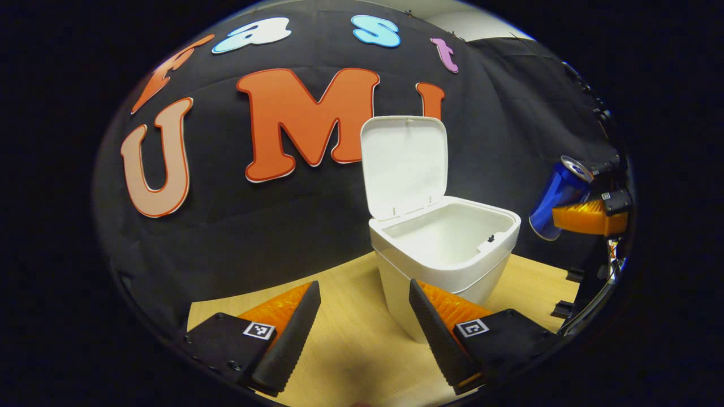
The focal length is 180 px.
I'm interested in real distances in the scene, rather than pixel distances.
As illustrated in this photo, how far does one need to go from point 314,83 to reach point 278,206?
374 mm

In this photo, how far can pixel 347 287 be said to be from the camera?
0.508m

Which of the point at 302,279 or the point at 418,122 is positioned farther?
the point at 302,279

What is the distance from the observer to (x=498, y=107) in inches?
20.61

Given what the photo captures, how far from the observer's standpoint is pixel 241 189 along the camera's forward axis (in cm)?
36.8

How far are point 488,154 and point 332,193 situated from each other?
70.0 cm

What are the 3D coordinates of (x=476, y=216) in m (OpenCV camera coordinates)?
(0.207, 0.019, 0.282)

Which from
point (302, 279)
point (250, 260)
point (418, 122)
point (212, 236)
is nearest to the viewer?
point (418, 122)

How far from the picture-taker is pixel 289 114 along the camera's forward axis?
347 millimetres

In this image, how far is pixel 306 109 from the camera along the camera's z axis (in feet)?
1.186

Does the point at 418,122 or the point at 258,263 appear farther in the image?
the point at 258,263

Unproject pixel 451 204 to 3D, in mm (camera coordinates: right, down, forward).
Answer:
(179, -7, 334)

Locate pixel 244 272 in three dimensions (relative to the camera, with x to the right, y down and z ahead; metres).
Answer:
(-0.362, 0.226, 0.435)

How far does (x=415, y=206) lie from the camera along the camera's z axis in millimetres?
342

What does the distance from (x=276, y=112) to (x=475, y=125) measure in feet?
2.647

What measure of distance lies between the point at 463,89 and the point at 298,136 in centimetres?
81.9

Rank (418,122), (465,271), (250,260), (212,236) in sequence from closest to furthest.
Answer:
(465,271)
(418,122)
(212,236)
(250,260)

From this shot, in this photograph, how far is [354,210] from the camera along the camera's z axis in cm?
56.3

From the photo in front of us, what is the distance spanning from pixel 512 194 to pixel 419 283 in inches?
30.57

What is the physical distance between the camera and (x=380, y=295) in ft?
1.518

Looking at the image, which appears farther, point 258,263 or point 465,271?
point 258,263

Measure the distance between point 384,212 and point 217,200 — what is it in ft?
1.302

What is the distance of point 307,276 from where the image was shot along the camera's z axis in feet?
1.843
